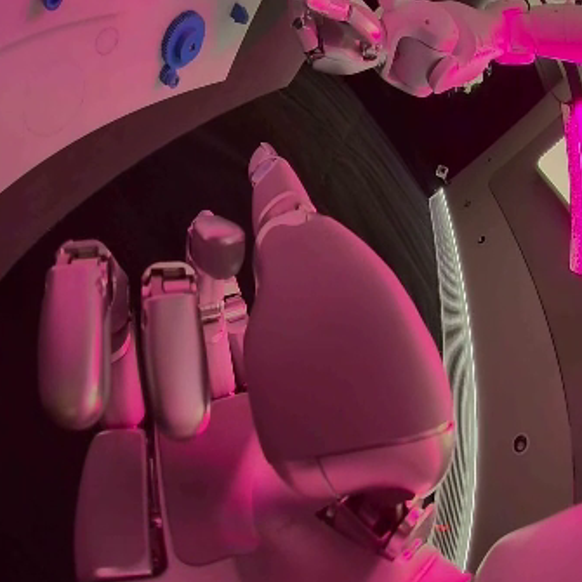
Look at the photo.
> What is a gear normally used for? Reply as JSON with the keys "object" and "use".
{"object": "gear", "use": "passing rotation and torque from one turning part to another"}
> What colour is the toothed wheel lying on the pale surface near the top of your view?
The toothed wheel is blue.
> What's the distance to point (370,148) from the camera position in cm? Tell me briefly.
193.8 centimeters.
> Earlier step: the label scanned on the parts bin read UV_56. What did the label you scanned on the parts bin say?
The label on the parts bin said UV_56.
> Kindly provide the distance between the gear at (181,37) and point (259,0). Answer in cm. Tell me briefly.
They're about 15.9 centimeters apart.
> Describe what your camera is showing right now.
A robotic hand with jointed fingers fills the foreground under pink light, with a pale surface holding some small parts at the upper left and another robotic hand and arm at the upper right.
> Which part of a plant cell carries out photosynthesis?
The chloroplast
